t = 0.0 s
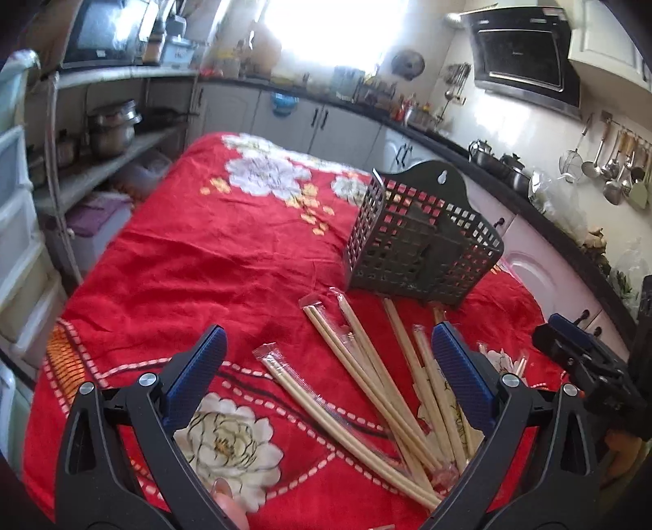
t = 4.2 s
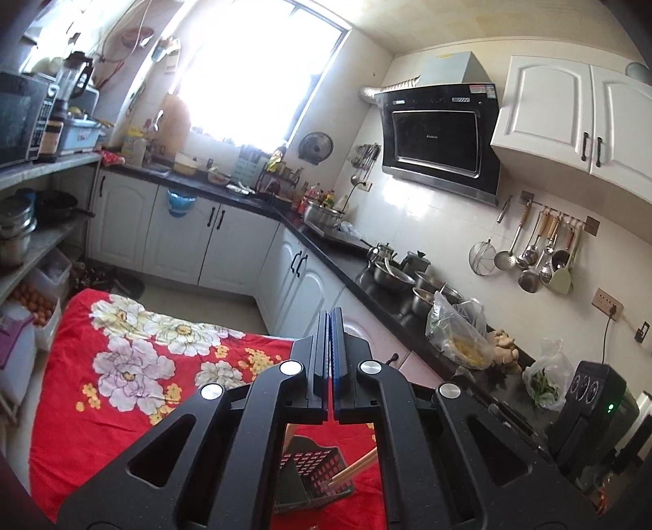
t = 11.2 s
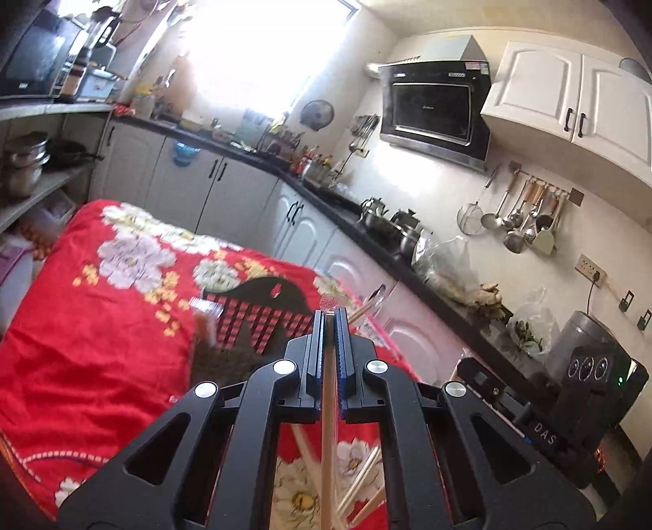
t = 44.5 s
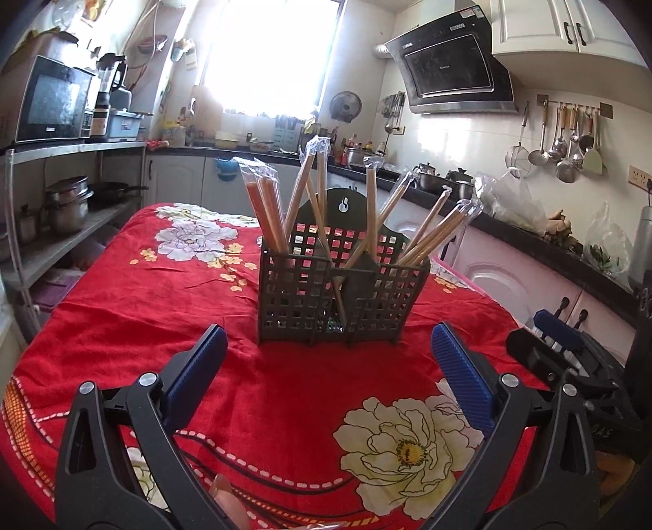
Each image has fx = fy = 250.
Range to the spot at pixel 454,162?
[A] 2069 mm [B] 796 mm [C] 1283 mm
C
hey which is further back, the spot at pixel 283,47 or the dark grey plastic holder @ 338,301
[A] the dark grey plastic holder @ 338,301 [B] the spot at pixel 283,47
B
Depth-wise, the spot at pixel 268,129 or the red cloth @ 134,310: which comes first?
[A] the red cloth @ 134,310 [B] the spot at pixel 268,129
A
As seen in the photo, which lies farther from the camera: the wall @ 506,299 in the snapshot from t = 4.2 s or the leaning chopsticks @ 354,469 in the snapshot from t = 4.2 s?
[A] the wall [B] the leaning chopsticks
A
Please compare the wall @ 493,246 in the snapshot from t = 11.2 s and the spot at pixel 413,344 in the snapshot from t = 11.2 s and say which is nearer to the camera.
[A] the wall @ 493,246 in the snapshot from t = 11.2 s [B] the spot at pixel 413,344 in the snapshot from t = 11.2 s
B
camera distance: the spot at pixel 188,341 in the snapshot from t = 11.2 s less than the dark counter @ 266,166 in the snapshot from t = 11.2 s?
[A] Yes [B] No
A
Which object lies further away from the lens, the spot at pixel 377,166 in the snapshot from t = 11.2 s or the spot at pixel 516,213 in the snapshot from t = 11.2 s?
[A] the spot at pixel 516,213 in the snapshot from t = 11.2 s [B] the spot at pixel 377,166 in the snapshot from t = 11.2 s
B
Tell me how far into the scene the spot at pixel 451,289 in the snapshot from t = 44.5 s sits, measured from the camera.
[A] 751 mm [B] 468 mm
B
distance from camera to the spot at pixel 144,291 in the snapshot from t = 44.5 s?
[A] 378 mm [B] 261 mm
B
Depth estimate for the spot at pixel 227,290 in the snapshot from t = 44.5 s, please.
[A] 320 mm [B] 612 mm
A
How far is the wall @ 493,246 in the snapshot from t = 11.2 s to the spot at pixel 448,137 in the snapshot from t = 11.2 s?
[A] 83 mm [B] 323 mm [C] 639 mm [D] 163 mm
C
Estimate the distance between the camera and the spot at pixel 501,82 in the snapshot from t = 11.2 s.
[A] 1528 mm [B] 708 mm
B
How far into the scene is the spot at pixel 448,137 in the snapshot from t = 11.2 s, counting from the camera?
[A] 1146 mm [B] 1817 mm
A
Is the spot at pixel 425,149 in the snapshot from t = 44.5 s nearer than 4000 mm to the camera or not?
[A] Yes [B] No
A
